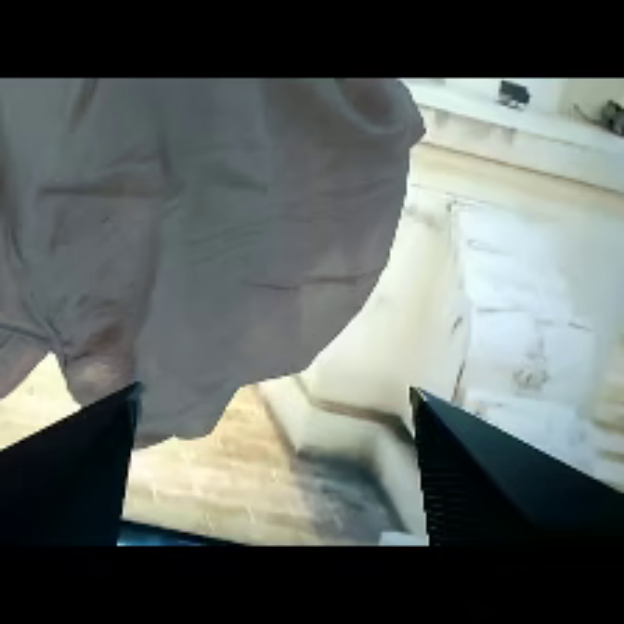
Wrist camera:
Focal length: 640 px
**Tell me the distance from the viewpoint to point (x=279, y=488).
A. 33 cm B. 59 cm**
A

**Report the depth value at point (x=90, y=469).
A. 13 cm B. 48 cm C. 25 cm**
A

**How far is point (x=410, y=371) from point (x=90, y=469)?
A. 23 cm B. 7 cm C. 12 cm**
A

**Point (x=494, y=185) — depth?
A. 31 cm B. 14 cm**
A

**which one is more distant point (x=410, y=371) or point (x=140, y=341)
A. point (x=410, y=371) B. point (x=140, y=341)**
A

